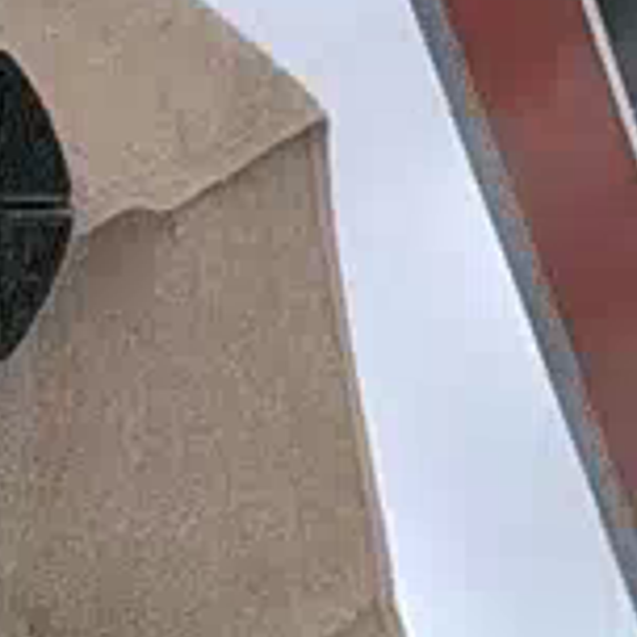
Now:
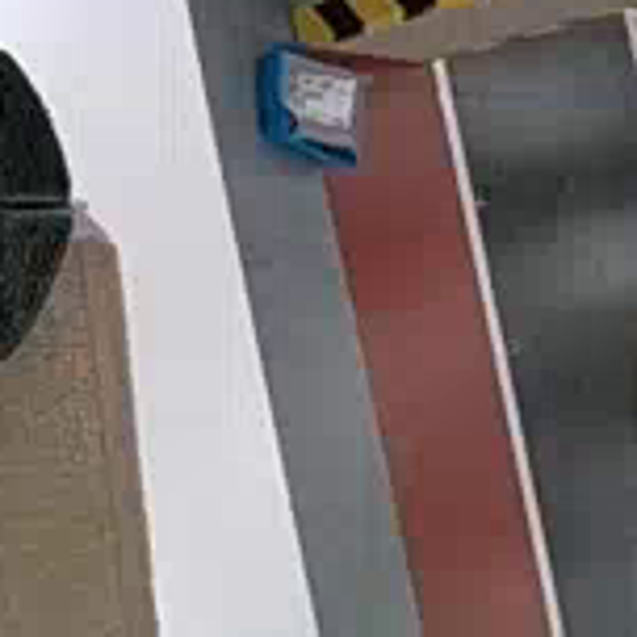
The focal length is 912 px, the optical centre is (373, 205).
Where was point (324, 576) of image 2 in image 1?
hidden
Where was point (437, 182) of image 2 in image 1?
out of view
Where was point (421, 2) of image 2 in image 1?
out of view
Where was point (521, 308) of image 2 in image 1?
out of view
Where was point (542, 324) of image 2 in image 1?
out of view
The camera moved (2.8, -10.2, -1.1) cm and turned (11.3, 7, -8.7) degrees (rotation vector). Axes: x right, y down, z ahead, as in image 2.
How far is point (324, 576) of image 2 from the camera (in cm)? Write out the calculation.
In image 1: hidden, so can't triangulate
Depth ~ 187.3 cm
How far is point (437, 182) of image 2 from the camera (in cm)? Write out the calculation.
In image 1: out of view, so can't triangulate
Depth ~ 283.2 cm
